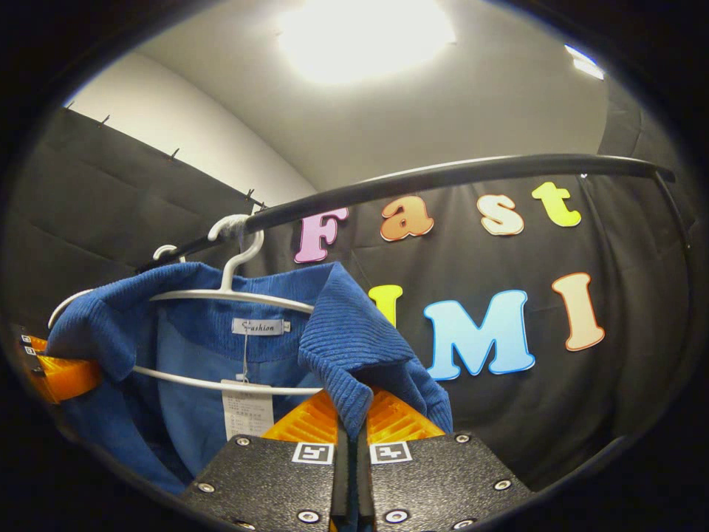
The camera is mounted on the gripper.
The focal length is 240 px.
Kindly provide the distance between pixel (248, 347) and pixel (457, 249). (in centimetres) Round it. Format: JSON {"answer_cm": 82}
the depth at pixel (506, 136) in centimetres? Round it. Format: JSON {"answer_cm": 170}
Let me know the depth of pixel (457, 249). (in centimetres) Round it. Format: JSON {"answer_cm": 83}
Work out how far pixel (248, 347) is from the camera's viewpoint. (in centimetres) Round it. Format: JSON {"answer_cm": 19}
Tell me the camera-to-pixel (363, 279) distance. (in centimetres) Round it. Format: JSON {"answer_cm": 94}
